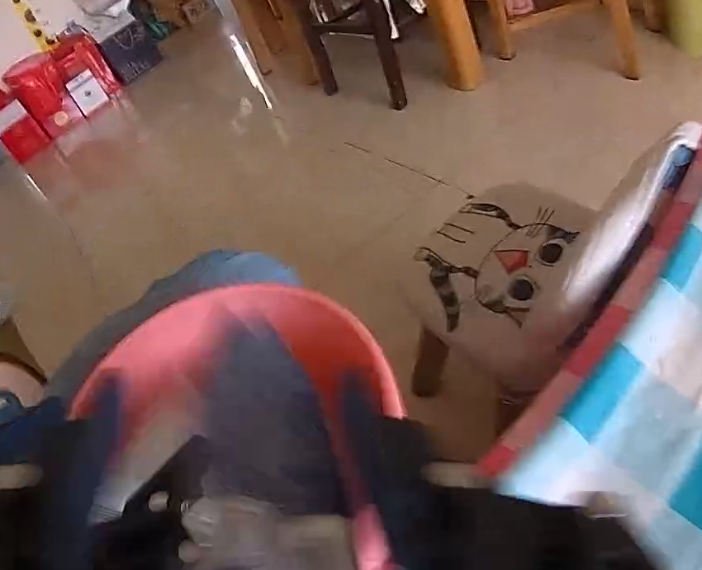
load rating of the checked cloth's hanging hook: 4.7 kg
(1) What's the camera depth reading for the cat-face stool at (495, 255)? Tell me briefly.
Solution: Roughly 59 cm.
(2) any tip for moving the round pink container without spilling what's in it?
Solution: keep it upright and grip the rim
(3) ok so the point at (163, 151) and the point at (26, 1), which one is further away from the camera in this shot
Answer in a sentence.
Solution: The point at (26, 1) sits farther back.
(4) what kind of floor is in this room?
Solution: shiny beige tile floor
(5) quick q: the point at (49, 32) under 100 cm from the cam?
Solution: No.
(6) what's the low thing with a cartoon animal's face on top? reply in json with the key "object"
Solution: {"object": "stool"}
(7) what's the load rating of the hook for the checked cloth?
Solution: the hook for the checked cloth is rated for 4.7 kg.
